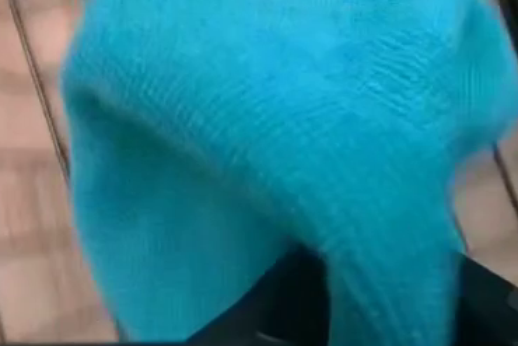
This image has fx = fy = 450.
1. fingers to the teal towel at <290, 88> how far
I need it in inches. No need to be exact. Just the number.
2
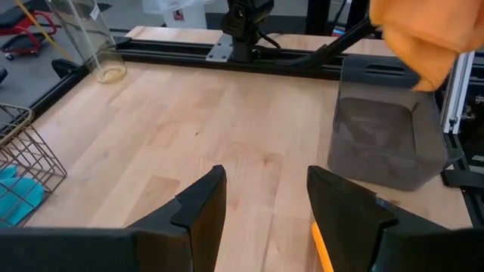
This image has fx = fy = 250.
2. fingers to the teal towel at <13, 215> how far
I need it in inches. No need to be exact. Just the number.
16
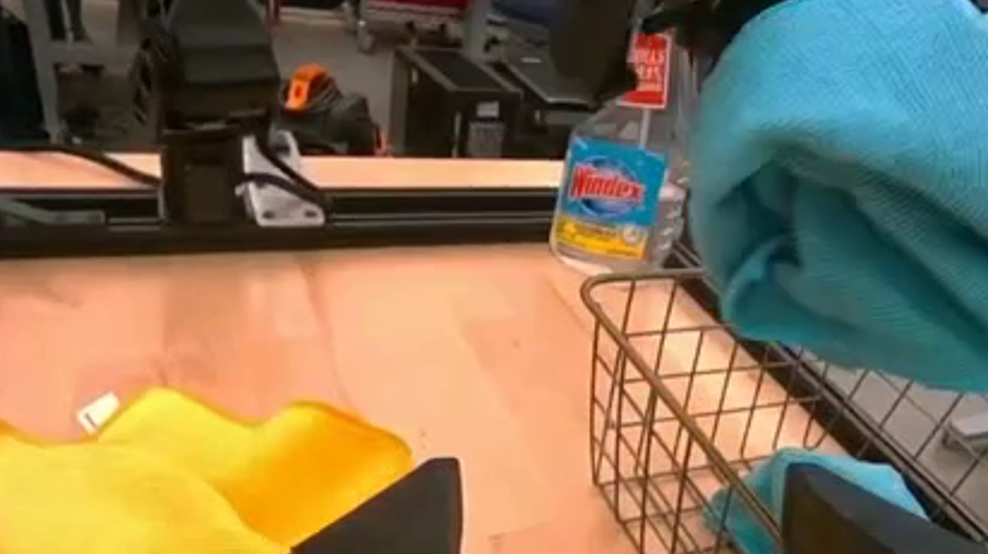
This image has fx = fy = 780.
3. fingers to the yellow-orange towel at <87, 538> how far
I need it in inches. No need to be exact. Just the number.
11
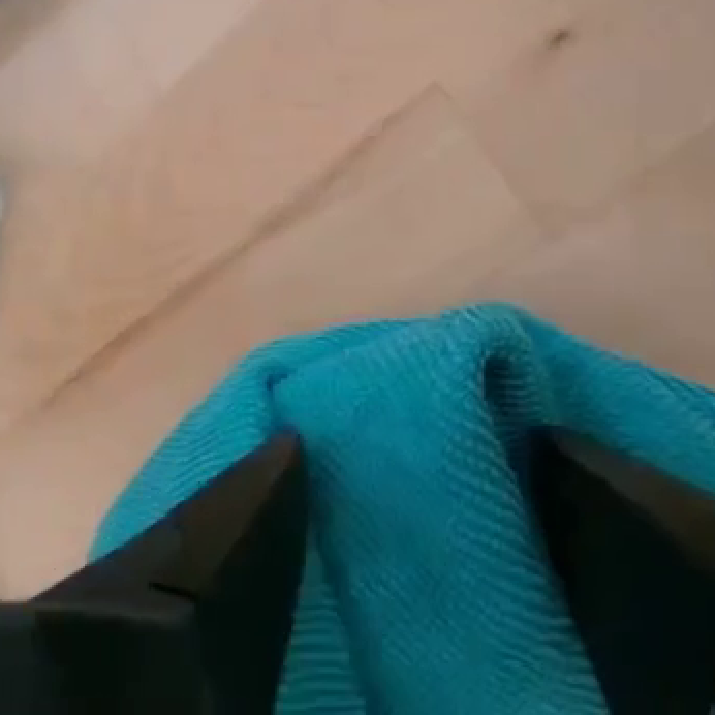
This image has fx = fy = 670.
4. fingers to the teal towel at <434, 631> how far
I need it in inches. No need to be exact. Just the number.
1
